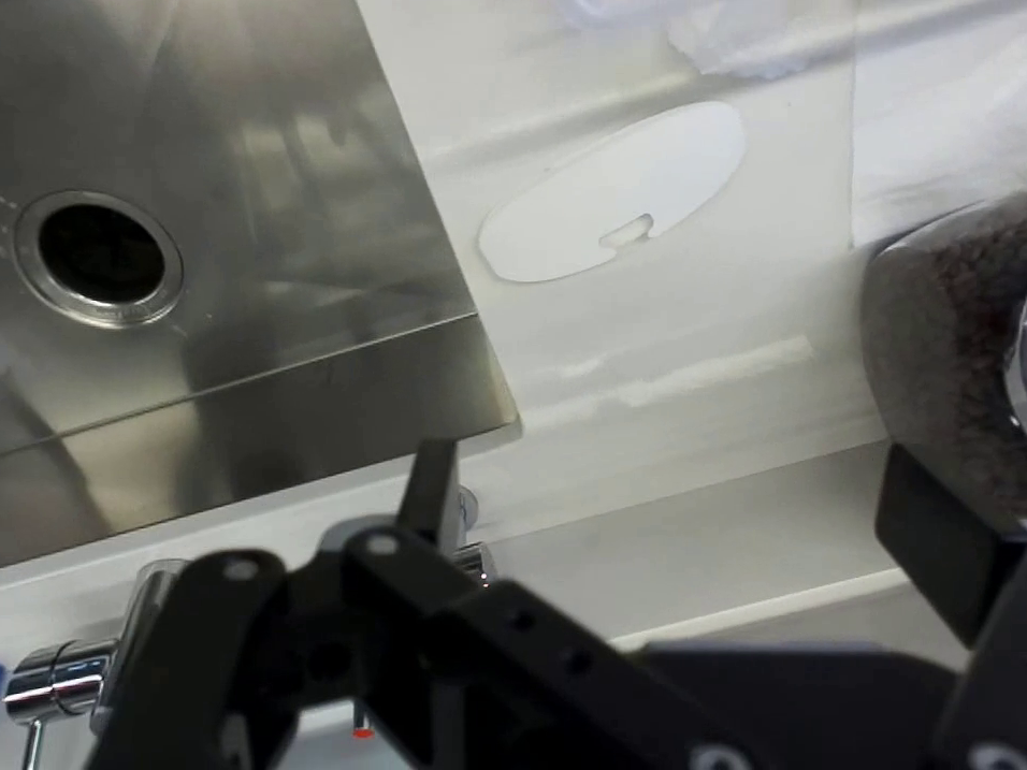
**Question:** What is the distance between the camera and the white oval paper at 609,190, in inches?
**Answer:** 16.2 in

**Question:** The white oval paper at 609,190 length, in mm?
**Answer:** 149 mm

